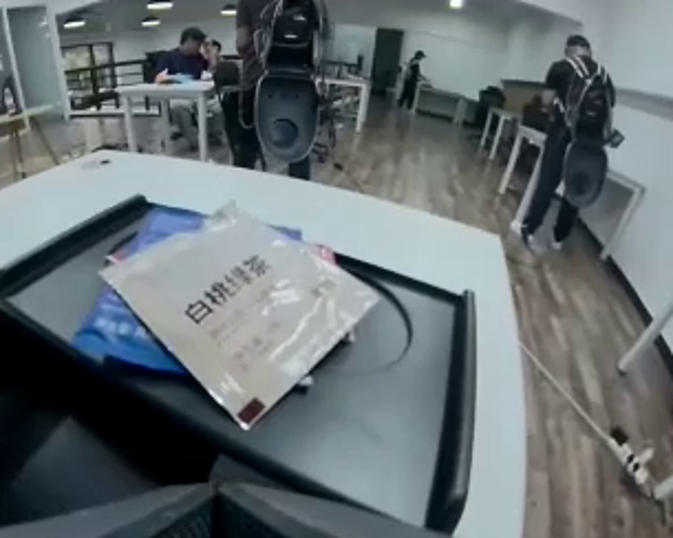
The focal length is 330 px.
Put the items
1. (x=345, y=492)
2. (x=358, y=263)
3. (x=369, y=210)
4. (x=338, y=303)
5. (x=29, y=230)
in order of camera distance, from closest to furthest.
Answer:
(x=345, y=492) < (x=338, y=303) < (x=358, y=263) < (x=29, y=230) < (x=369, y=210)

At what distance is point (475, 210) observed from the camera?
303.4cm

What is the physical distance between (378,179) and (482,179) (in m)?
1.514

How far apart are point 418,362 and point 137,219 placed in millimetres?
205

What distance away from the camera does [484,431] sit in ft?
0.704

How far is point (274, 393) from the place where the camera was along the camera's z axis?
11.3 cm

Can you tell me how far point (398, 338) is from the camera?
0.166 metres

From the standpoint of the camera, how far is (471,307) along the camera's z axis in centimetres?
18.2

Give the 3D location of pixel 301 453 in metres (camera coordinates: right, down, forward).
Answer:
(-0.009, 0.062, 0.104)

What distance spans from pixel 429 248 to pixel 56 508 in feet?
1.406

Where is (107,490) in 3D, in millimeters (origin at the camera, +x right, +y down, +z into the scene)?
(-108, 111, 116)

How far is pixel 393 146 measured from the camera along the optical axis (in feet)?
14.338

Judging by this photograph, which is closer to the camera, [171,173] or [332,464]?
[332,464]

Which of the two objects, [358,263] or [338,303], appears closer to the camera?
[338,303]

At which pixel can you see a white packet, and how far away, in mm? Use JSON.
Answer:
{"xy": [241, 314], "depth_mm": 129}

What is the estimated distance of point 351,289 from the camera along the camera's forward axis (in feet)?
0.517

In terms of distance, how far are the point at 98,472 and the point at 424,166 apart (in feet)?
13.471

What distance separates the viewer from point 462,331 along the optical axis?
0.551 ft
